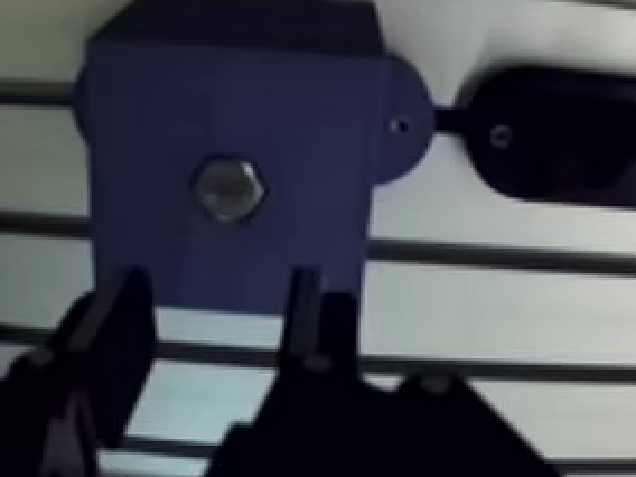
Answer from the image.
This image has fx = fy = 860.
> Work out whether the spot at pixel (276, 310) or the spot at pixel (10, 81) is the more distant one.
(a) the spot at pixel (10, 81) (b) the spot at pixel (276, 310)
a
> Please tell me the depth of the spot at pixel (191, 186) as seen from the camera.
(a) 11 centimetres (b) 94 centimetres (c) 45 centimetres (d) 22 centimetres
d
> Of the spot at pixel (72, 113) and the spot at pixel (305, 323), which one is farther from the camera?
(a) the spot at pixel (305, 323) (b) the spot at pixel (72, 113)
b
